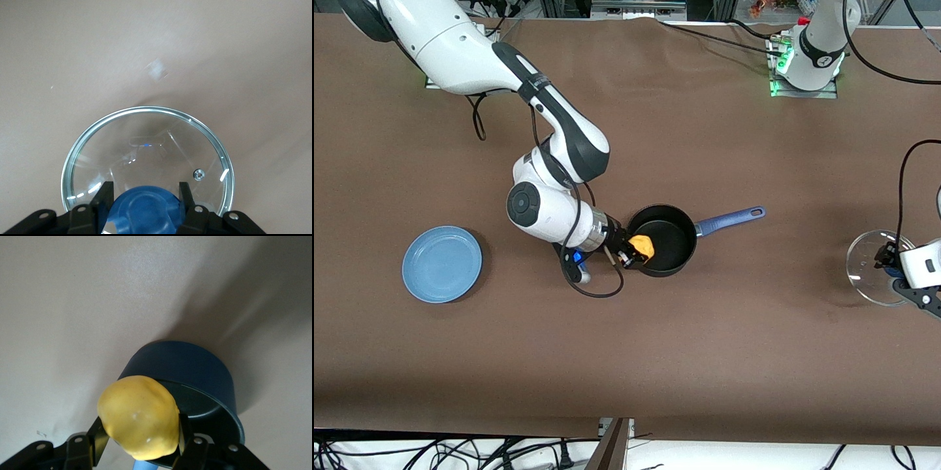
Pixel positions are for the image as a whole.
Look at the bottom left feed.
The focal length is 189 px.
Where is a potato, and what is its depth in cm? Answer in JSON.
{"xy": [139, 416], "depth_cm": 11.9}
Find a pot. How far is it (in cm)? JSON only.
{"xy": [195, 382], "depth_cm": 18.3}
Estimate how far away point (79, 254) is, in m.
0.21
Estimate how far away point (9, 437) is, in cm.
58.4
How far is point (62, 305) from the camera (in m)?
0.26
